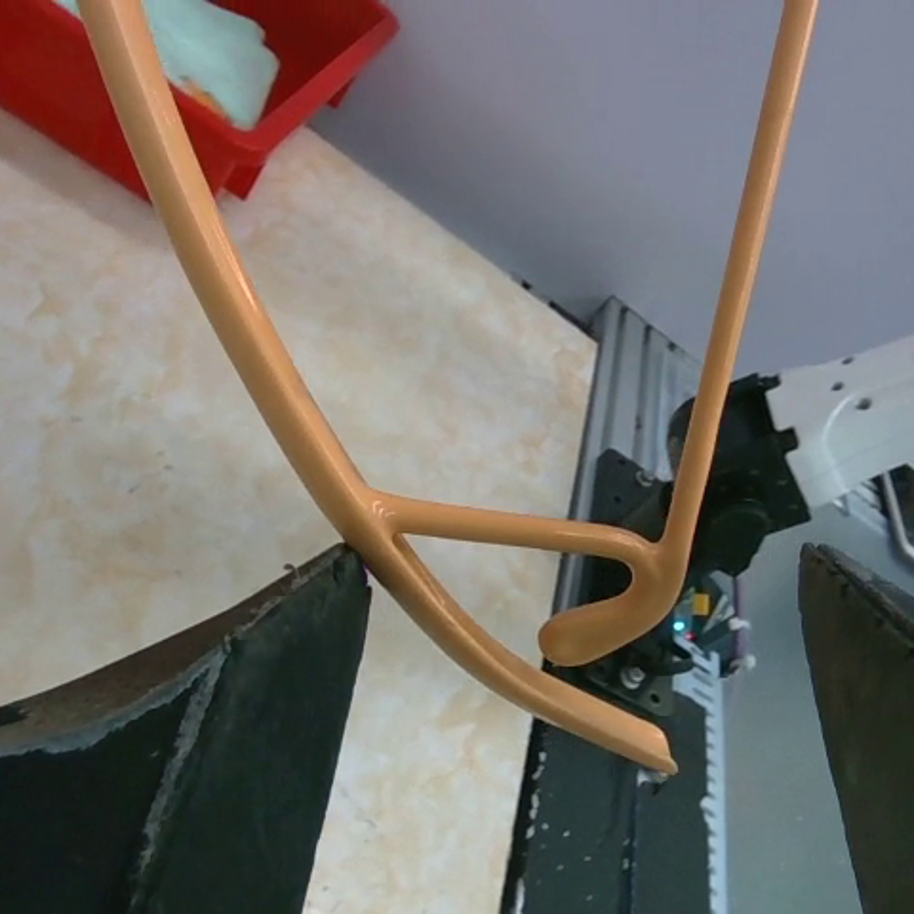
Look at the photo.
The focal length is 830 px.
**Tell me how far the end effector's fingertips are from the red bin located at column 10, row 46. Measure in inches. Answer in a sentence.**
I'd put it at 17.4 inches.

